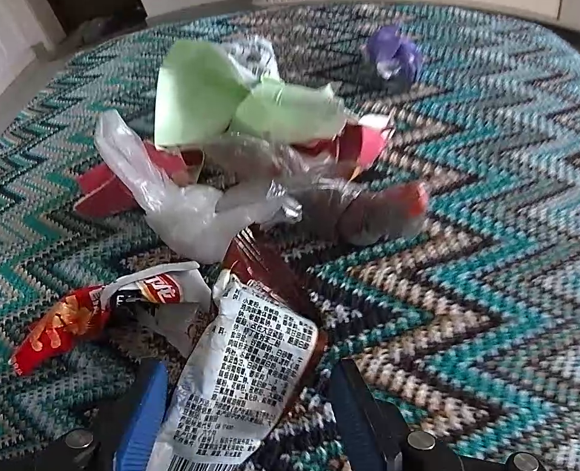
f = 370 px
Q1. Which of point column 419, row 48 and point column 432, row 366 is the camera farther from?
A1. point column 419, row 48

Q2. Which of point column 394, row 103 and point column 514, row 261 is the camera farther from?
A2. point column 394, row 103

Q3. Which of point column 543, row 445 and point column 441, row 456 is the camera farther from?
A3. point column 543, row 445

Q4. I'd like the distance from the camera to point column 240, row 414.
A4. around 110mm

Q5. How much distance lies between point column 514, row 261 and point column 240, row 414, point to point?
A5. around 137mm

